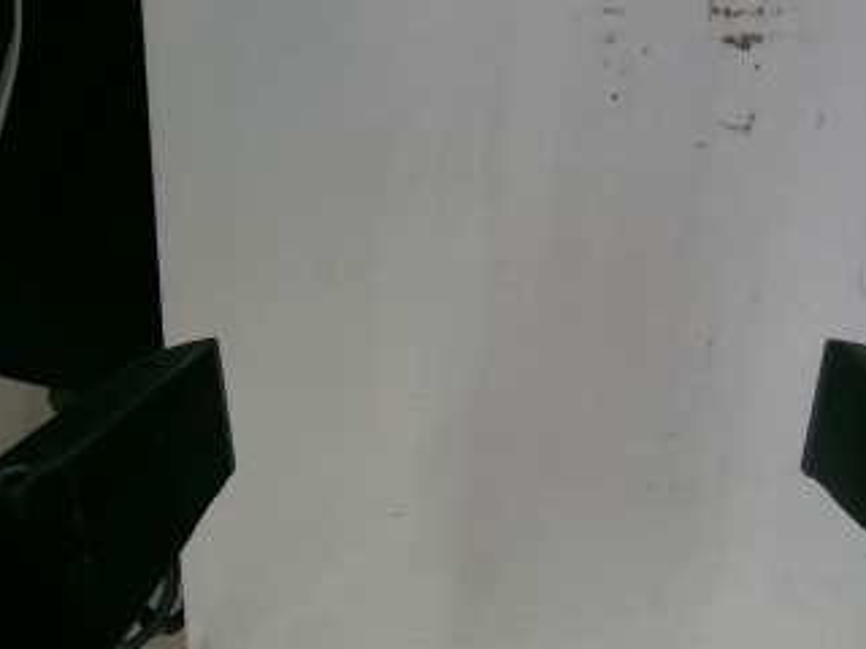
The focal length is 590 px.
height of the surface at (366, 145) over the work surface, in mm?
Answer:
About 0mm
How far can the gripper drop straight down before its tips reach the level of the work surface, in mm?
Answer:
About 139mm
